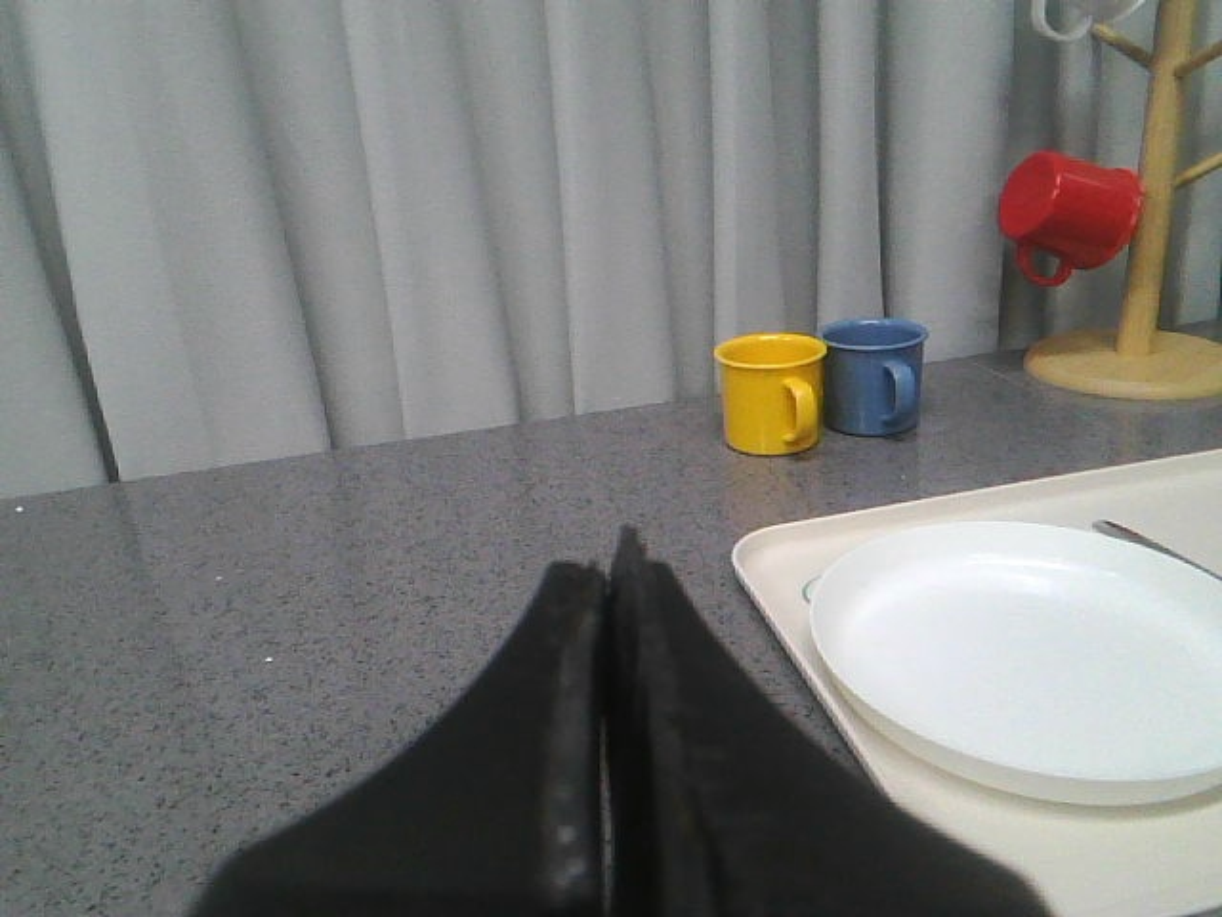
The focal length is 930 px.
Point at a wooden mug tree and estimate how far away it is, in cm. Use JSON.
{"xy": [1135, 362], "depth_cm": 73.9}
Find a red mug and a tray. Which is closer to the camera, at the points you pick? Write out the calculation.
Red mug: at (1072, 209), depth ≈ 67.4 cm
Tray: at (1142, 860), depth ≈ 31.0 cm
Comparison: 31.0 < 67.4
Answer: tray
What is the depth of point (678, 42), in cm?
71.0
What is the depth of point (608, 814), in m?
0.158
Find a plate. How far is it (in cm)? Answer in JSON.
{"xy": [1041, 660], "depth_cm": 41.3}
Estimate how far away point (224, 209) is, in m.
0.656
